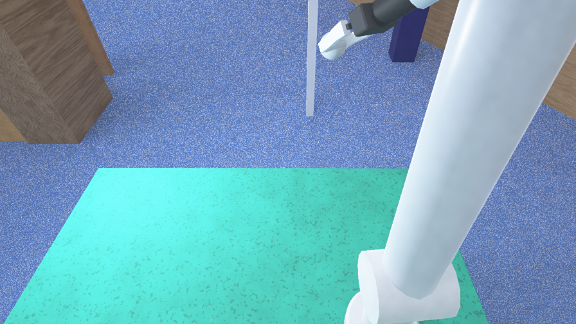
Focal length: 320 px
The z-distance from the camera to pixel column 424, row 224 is 0.27 m.
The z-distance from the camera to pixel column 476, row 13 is 0.17 m.
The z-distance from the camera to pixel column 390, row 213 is 0.65 m.
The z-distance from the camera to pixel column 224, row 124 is 1.90 m.
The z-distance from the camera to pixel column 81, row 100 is 1.81 m.
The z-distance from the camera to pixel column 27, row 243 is 1.35 m.
